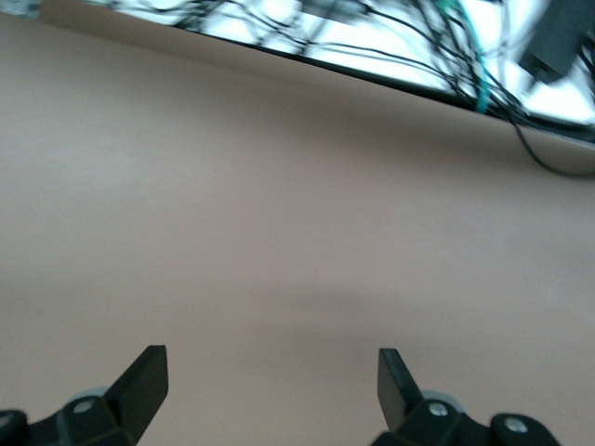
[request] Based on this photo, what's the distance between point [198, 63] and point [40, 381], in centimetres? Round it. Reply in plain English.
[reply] 50 centimetres
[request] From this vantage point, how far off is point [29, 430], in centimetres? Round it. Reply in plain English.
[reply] Roughly 10 centimetres from the viewpoint.
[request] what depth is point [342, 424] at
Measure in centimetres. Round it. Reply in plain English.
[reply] Around 55 centimetres.
